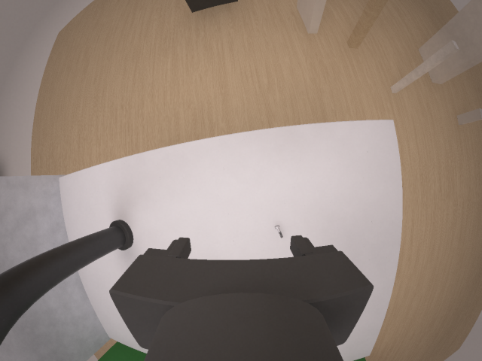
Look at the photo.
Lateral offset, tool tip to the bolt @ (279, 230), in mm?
Roughly 84 millimeters to the right for the bolt @ (279, 230).
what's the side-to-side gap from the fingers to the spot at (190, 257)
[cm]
It's 12.1 centimeters to the left.
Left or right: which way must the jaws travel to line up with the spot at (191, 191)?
Left for the spot at (191, 191).
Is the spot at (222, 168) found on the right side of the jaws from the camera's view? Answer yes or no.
no
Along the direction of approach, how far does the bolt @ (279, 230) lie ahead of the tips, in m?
The bolt @ (279, 230) is 0.235 meters ahead.
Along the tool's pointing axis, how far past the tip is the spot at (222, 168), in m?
About 0.281 meters.
